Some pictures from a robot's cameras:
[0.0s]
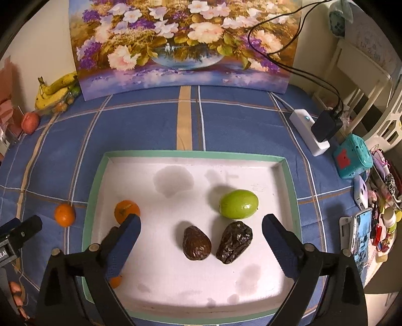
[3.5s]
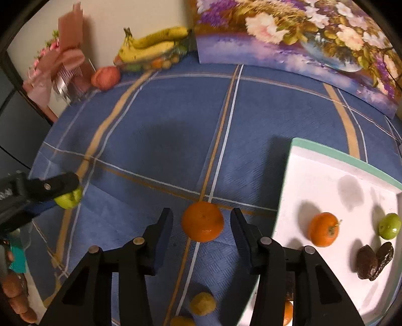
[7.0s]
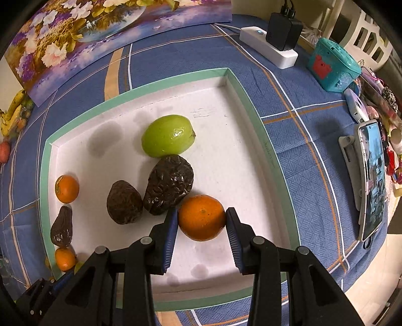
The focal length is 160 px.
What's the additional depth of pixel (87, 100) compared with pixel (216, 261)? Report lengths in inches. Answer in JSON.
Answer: {"result_in": 2.3}
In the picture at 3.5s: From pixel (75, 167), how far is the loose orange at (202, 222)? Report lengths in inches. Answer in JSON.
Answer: {"result_in": 10.3}
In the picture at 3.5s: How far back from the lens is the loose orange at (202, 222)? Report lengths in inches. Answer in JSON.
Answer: {"result_in": 4.9}
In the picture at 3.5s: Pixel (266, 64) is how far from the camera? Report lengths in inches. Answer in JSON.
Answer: {"result_in": 9.5}
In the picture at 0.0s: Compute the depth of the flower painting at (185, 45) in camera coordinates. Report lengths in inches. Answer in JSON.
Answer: {"result_in": 10.0}
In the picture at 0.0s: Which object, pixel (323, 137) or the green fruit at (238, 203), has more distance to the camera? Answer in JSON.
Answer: {"result": "pixel (323, 137)"}
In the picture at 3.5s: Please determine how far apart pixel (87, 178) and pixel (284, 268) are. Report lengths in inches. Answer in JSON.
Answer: {"result_in": 10.8}
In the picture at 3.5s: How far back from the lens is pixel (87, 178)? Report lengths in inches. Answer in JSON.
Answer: {"result_in": 8.1}
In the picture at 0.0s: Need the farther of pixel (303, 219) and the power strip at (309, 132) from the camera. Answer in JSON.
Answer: {"result": "power strip at (309, 132)"}
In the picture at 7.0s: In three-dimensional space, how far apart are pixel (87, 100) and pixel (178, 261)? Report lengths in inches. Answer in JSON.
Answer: {"result_in": 10.6}
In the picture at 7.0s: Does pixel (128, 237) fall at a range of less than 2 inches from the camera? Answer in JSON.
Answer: {"result": false}
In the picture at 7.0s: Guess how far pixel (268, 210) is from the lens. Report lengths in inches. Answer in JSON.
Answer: {"result_in": 5.3}
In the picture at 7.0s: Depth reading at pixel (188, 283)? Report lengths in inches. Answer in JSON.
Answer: {"result_in": 4.8}
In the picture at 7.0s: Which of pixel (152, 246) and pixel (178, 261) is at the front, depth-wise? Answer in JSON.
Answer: {"result": "pixel (152, 246)"}
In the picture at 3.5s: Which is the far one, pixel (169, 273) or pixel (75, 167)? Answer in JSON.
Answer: {"result": "pixel (75, 167)"}
